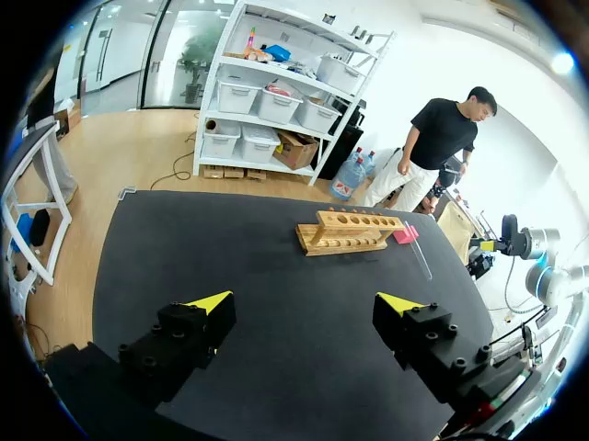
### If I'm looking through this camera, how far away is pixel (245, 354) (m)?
0.20 m

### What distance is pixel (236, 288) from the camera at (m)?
0.26 m

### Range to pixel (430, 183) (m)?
1.21 m

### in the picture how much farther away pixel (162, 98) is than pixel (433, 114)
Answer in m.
1.07 m

